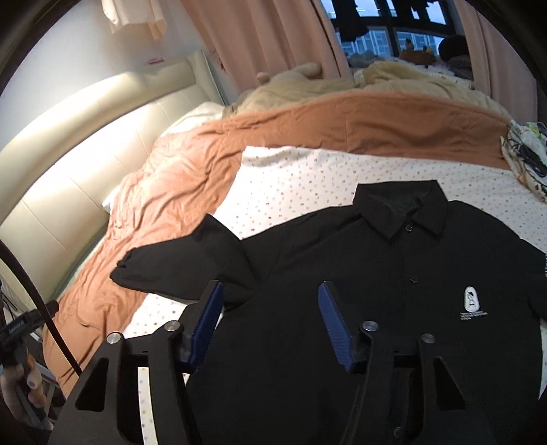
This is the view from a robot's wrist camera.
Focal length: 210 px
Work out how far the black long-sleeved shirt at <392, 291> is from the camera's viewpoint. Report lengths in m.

0.254m.

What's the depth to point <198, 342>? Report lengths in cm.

7.1cm.

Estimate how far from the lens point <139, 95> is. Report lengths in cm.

83.8cm.

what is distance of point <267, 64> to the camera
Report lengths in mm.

1113mm.

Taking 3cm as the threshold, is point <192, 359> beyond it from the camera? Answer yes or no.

Yes.

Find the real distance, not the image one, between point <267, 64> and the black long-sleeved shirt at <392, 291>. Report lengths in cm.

150.0cm.

